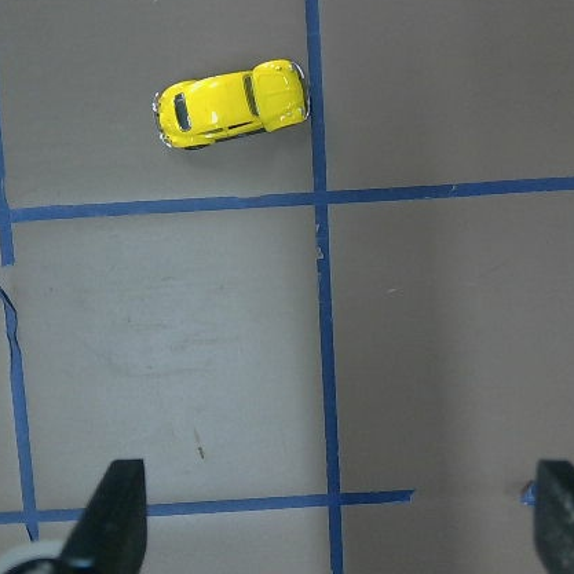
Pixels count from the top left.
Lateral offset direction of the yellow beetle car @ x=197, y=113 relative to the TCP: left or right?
left
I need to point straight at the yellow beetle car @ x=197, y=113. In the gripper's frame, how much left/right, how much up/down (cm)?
left 7.5, then up 12.0
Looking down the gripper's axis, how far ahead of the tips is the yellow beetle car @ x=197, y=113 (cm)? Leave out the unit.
30.2
